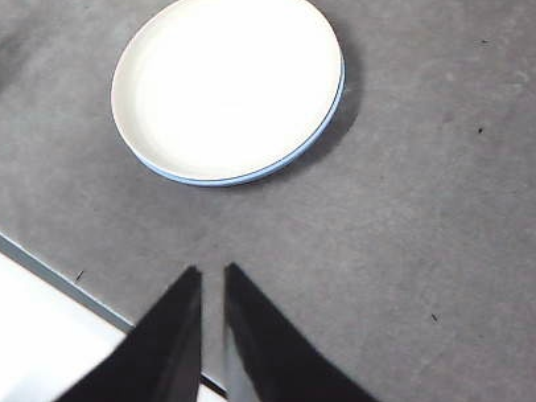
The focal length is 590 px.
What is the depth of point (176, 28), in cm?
58.4
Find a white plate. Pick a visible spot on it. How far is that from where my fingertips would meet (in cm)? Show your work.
Where the fingertips would meet: at (214, 285), depth ≈ 12.3 cm
White plate: at (227, 85), depth ≈ 53.0 cm
Ahead = object depth - fingertip depth = 53.0 - 12.3 = 40.7 cm
Right of the fingertips ≈ 1.5 cm
Down from the fingertips ≈ -8.0 cm
Total distance = √(ahead² + right² + down²) = √(40.7² + 1.5² + (-8.0)²) = 41.5 cm
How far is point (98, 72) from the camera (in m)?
0.61
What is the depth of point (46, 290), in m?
0.48
